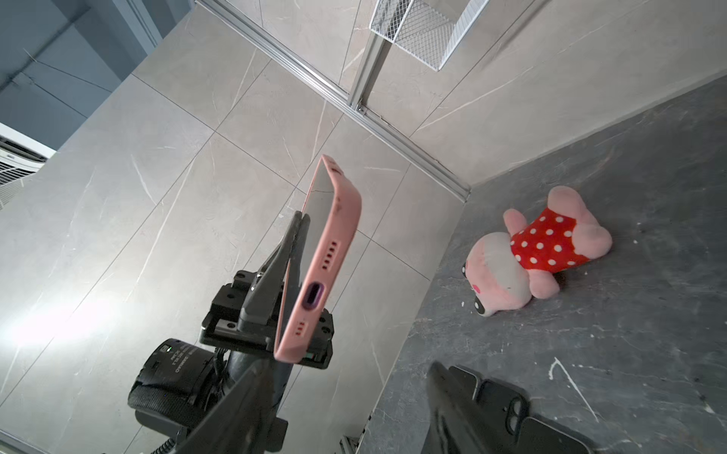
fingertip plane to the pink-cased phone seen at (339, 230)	14 millimetres
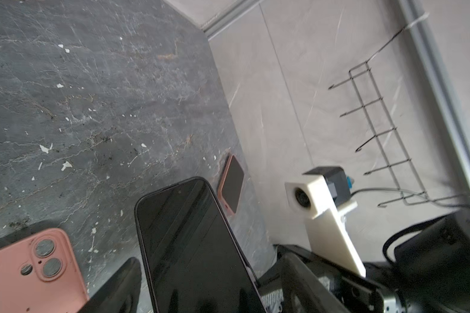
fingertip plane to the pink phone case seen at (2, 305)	25 millimetres
